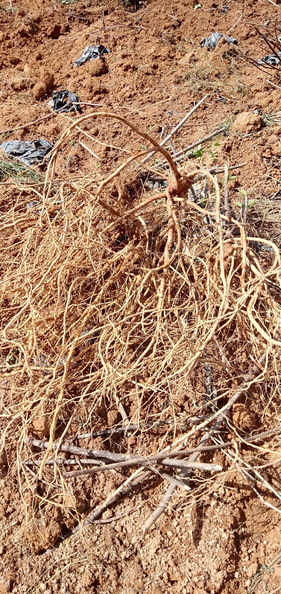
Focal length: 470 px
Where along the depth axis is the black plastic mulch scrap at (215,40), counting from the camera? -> 192.5 cm
